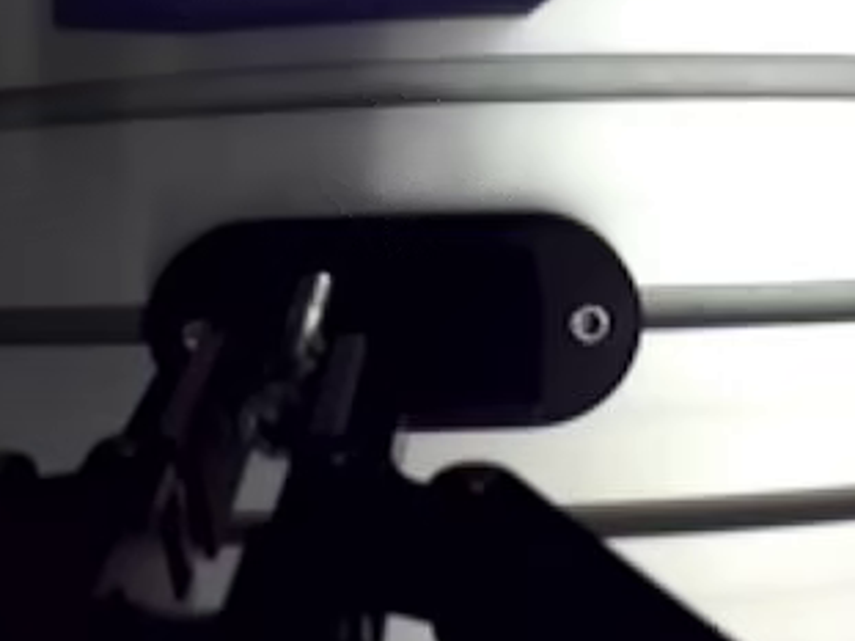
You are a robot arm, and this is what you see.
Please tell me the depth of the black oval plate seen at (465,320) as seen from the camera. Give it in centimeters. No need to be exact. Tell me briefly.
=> I'd say 21 cm.
